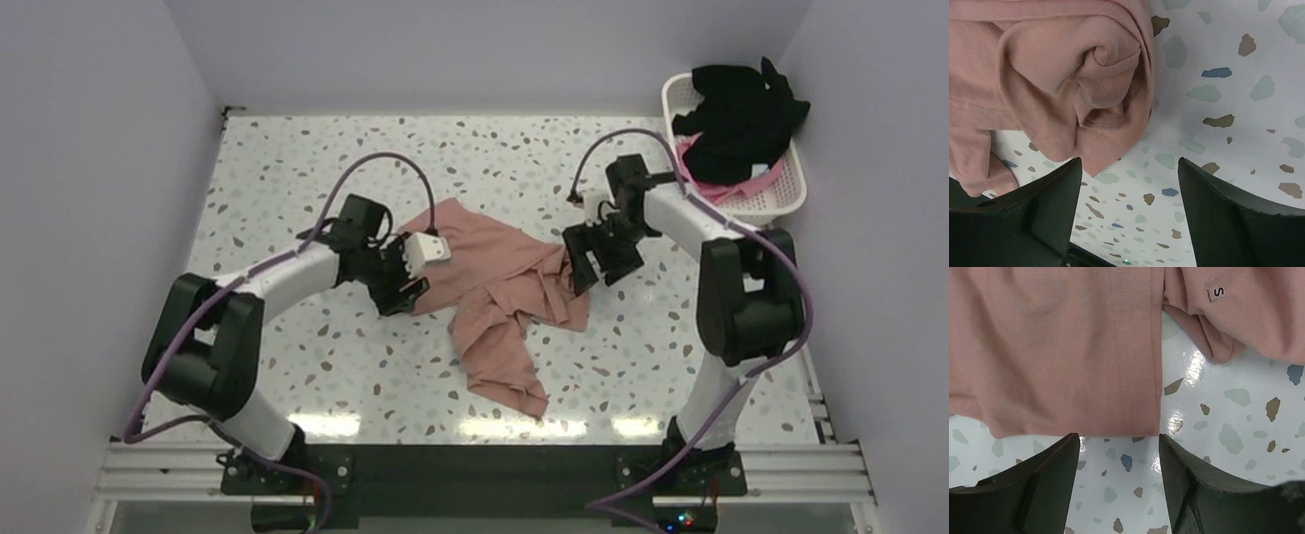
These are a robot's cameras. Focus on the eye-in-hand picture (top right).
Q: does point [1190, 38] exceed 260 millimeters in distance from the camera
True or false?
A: false
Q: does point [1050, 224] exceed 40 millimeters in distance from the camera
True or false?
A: true
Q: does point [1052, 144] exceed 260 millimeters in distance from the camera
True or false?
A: false
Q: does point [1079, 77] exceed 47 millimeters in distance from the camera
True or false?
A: true
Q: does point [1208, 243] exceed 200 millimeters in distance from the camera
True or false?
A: false
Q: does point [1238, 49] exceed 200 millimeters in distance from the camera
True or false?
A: false
